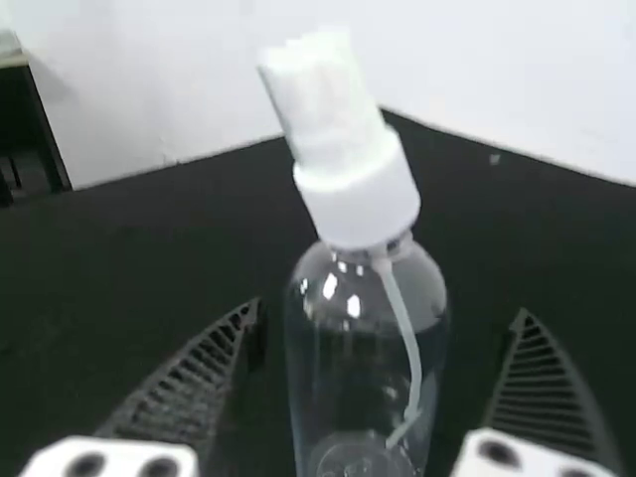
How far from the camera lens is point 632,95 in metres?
0.333
